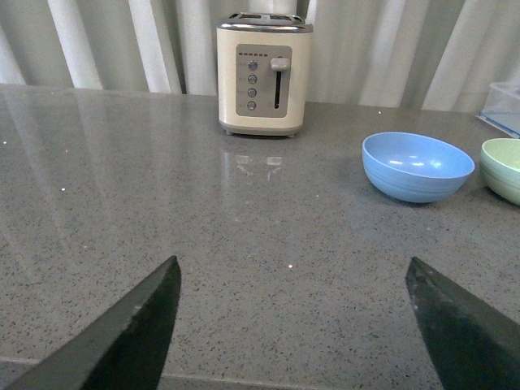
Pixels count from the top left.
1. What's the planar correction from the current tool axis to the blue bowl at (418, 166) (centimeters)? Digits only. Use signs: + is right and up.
[22.5, -12.5]
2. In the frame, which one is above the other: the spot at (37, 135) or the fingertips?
the spot at (37, 135)
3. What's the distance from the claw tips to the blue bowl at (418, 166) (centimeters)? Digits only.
44.2
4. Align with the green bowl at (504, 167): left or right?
right
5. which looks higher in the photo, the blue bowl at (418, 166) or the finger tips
the blue bowl at (418, 166)
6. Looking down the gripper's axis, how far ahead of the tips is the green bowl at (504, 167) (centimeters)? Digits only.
28.7
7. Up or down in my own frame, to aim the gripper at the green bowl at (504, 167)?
down
